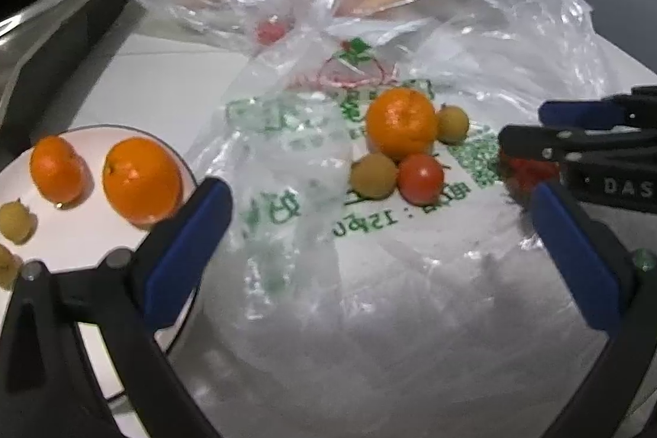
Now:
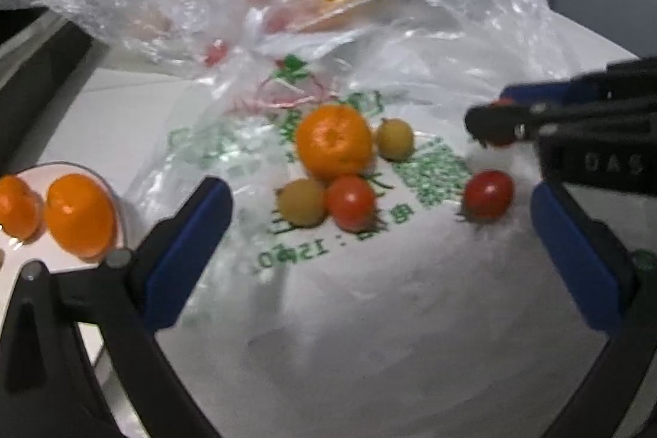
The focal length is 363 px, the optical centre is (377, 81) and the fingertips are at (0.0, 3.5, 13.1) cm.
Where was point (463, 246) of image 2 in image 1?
[513, 223]
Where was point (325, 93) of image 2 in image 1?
[386, 77]
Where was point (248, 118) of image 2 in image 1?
[311, 94]
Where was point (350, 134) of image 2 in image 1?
[422, 115]
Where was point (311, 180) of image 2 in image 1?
[380, 156]
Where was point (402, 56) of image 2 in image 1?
[457, 49]
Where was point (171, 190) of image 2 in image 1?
[237, 160]
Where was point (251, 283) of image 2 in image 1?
[326, 250]
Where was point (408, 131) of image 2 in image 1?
[465, 117]
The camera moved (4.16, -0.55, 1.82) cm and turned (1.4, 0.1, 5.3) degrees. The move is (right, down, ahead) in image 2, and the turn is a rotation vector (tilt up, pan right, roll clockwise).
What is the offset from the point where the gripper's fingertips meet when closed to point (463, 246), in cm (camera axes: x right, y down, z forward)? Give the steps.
In image 1: (513, 223)
Lens distortion: too large to triangulate
Estimated depth ≈ 16.4 cm
Right of the camera ≈ 4.3 cm
Down from the camera ≈ 8.3 cm
From the fingertips = (right, down, depth) − fingertips = (4.3, 8.3, 16.4) − (0.0, 3.5, 13.1) = (4.3, 4.8, 3.3) cm
Would the fingertips close on that exact spot? no
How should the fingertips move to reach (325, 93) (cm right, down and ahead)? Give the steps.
In image 1: (386, 77)
Lens distortion: small
With the camera's turn undone = (386, 77) rotated by (-1.4, -0.1, -5.3) degrees = (385, 85)
Shift in x = 385 − 325 = 60 px
Pixels from centre = 385 − 377 = 8 px
Depth = (focal length × move right − pixels from centre × move ahead) ÷ shift = (363 × 4.16 − 8 × 1.82) ÷ 60 = (1510.08 − 14.56) ÷ 60 = 1495.52 ÷ 60 = 24.9 cm
Right of the camera = (x − centre x) × depth ÷ focal length = (325 − 377) × 24.9 ÷ 363 = -3.6 cm
Down from the camera = (y − centre y) × depth ÷ focal length = (93 − 81) × 24.9 ÷ 363 = 0.8 cm
From the fingertips = (right, down, depth) − fingertips = (-3.6, 0.8, 24.9) − (0.0, 3.5, 13.1) = (-3.6, -2.7, 11.8) cm
Would the fingertips close on that exact spot? no
